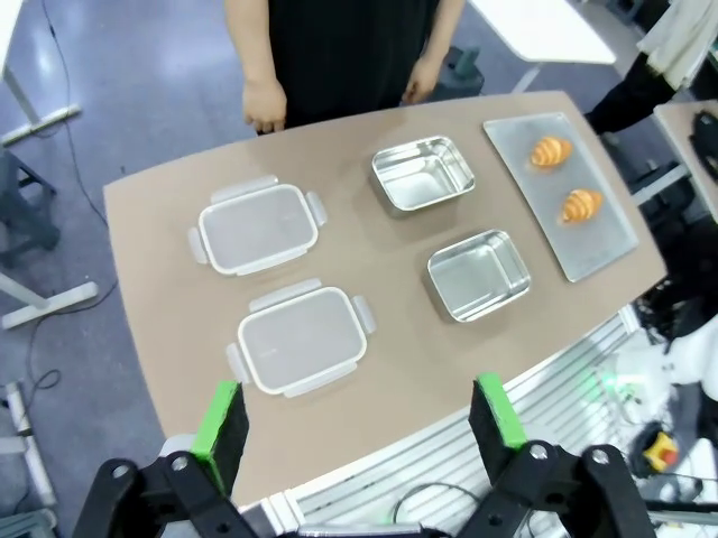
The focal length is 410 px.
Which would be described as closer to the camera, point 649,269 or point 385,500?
point 385,500

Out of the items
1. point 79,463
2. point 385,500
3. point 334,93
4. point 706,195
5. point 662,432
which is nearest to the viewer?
point 385,500

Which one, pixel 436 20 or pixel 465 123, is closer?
pixel 436 20

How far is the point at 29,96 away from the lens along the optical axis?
1.528 m

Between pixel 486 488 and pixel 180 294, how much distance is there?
709 millimetres

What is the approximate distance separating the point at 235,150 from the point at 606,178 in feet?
2.994

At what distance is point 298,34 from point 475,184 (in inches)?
17.90

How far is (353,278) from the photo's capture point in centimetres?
68.3

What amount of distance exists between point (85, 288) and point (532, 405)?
1533mm

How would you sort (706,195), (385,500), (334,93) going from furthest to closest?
(706,195), (334,93), (385,500)

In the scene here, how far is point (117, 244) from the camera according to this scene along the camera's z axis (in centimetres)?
60.9

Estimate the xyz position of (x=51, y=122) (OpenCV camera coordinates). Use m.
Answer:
(-1.535, -0.761, 1.510)

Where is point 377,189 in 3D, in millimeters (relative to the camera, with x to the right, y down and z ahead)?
(35, -157, 740)

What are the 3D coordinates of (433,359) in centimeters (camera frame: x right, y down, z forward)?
(12.6, 14.2, 66.8)

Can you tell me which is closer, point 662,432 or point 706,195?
point 662,432

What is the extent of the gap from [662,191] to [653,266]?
118.5 centimetres

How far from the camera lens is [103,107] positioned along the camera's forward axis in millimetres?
1609

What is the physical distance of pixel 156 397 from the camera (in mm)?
554

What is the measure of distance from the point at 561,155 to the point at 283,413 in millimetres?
810

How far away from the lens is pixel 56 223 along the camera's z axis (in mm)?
1400

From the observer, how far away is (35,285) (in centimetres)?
130.3

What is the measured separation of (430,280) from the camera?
71.0 cm

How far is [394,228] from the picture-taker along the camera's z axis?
28.68 inches
